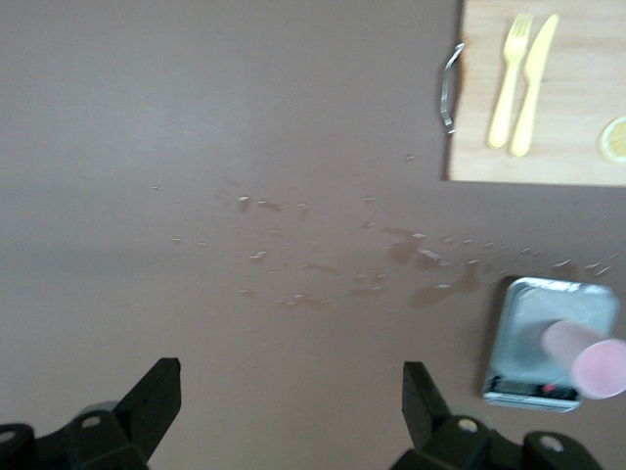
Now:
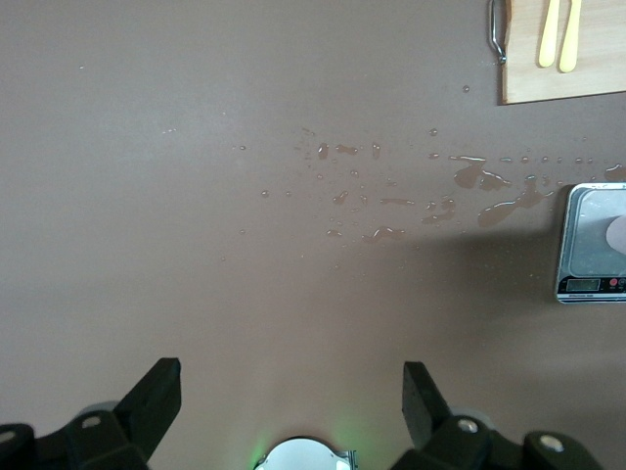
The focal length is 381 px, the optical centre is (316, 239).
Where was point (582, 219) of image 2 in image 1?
[519, 317]
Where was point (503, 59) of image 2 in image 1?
[451, 132]
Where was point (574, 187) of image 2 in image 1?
[516, 280]
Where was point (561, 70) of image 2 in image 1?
[512, 154]
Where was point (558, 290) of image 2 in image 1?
[489, 388]
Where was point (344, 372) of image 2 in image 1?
[247, 443]
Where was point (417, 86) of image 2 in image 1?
[355, 148]
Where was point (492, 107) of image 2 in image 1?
[435, 181]
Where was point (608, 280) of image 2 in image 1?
[542, 385]
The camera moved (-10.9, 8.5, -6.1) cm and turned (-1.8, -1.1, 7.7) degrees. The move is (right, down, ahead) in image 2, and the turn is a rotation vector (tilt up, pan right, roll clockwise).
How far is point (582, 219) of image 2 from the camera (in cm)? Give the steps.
In image 1: (519, 317)
Lens distortion: small
Corrected for the turn = (519, 317) rotated by (1.8, 1.1, -7.7) degrees = (535, 277)
Shift in y = 277 − 219 = 58 px
Pixels from centre = 277 − 239 = 38 px
Depth = (focal length × move down − pixels from centre × move ahead) ÷ shift = (381 × 8.5 − 38 × (-6.1)) ÷ 58 = (3238.5 − (-231.8)) ÷ 58 = 3470.3 ÷ 58 = 59.8 cm
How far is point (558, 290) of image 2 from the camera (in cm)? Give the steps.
In image 1: (489, 388)
Lens distortion: small
Corrected for the turn = (489, 388) rotated by (1.8, 1.1, -7.7) degrees = (514, 351)
Shift in y = 351 − 290 = 61 px
Pixels from centre = 351 − 239 = 112 px
Depth = (focal length × move down − pixels from centre × move ahead) ÷ shift = (381 × 8.5 − 112 × (-6.1)) ÷ 61 = (3238.5 − (-683.2)) ÷ 61 = 3921.7 ÷ 61 = 64.3 cm
